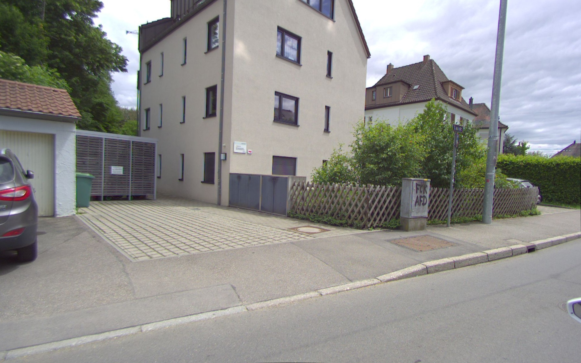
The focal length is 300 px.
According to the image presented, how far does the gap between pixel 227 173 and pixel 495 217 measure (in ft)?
32.7

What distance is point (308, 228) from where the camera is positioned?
24.2ft

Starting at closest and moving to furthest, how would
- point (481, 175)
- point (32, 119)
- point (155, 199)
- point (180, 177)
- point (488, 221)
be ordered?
point (32, 119)
point (488, 221)
point (481, 175)
point (155, 199)
point (180, 177)

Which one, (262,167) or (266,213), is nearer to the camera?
(266,213)

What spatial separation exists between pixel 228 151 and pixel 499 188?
10.2m

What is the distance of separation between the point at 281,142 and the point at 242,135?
2.23 m

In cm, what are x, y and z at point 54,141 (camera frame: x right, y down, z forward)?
(-612, -104, 764)

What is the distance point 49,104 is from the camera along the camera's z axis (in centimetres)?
786

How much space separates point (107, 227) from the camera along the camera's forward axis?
6661mm

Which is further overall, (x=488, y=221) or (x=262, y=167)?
(x=262, y=167)

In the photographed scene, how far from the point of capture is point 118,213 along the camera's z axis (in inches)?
338

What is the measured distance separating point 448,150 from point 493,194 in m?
3.20

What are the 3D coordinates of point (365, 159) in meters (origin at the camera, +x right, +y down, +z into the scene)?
(2.05, -0.65, 8.34)

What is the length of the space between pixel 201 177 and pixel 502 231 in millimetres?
11384

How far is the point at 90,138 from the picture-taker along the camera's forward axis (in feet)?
36.2

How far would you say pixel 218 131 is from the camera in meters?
12.2

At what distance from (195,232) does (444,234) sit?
19.7 ft

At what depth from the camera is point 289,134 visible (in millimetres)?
14098

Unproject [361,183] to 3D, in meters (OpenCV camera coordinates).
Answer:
(1.97, -0.01, 8.58)

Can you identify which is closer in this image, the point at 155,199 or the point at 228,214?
the point at 228,214

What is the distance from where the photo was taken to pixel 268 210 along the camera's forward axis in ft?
32.9

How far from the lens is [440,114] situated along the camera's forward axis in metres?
9.91

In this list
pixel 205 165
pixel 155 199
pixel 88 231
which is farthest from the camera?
pixel 205 165
